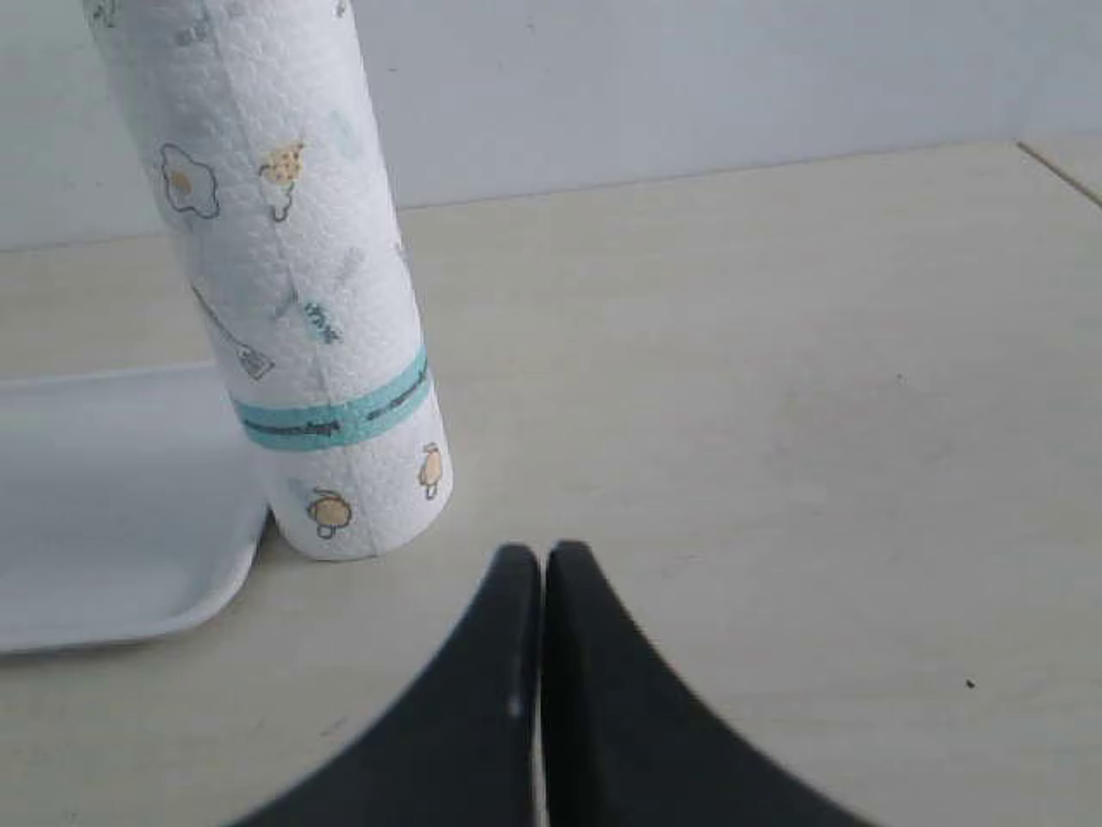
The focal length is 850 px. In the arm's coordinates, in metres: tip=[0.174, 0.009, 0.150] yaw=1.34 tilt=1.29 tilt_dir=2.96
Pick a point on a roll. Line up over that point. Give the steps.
Roll: at (293, 274)
Going straight down, the gripper lands: below the image
Gap right in the image: about -0.093 m
Gap up in the image: about 0.183 m
Image right, in the arm's axes = (cos(yaw), sin(yaw)) = (cos(1.34), sin(1.34)) = (0.229, 0.973)
Image up, in the arm's axes = (-sin(yaw), cos(yaw)) = (-0.973, 0.229)
Move = gap right * image right + gap up * image up = -0.093 * (0.229, 0.973) + 0.183 * (-0.973, 0.229) = (-0.199, -0.049) m
Target = tip + move = (0.174, 0.009) + (-0.199, -0.049) = (-0.025, -0.040) m
Length of the move = sqrt((-0.199)^2 + (-0.049)^2) = 0.205 m
Already lined up (within 0.02 m)? 0.205 >= 0.02, so no
